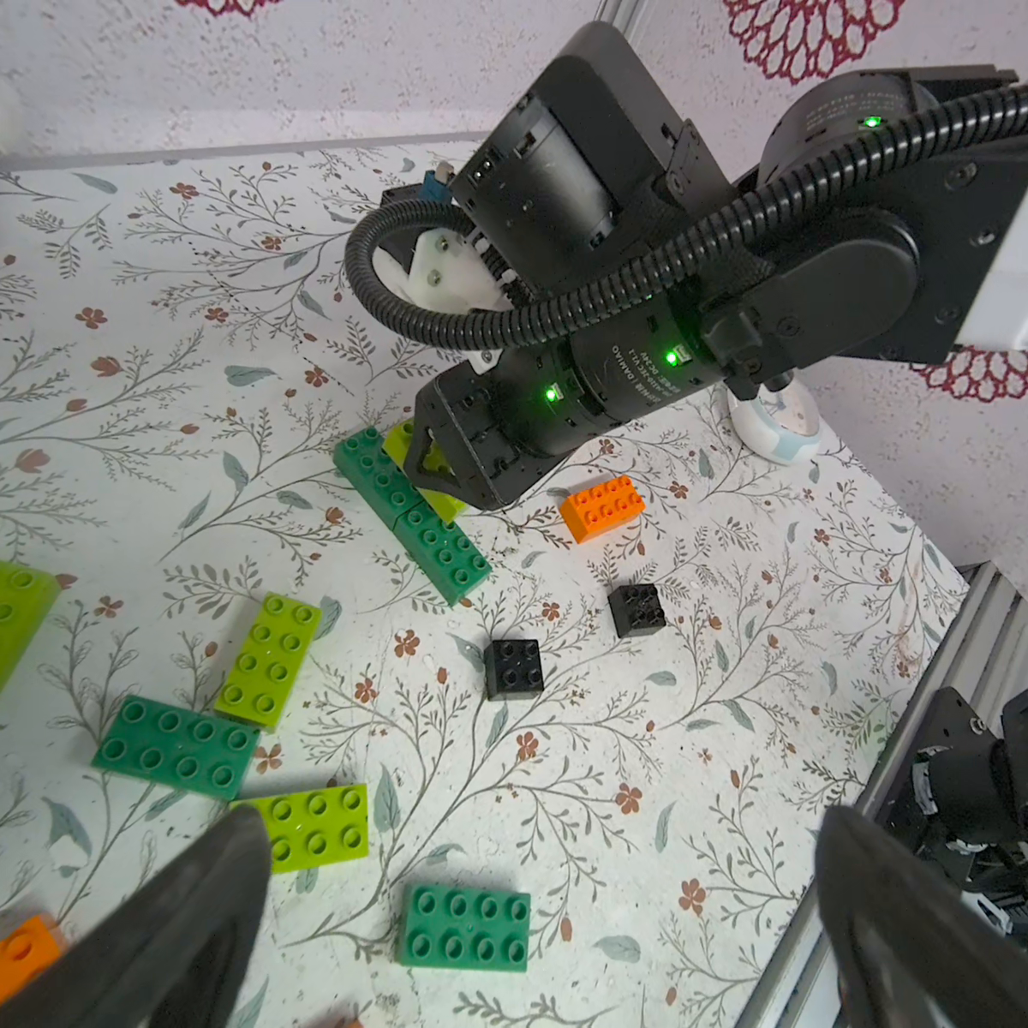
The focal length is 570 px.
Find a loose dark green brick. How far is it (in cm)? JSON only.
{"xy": [465, 924], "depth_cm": 29.1}
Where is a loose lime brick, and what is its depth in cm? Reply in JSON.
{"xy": [313, 829], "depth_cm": 28.5}
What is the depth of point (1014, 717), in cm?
40.5
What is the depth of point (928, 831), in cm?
43.4
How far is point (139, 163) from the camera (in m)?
0.47
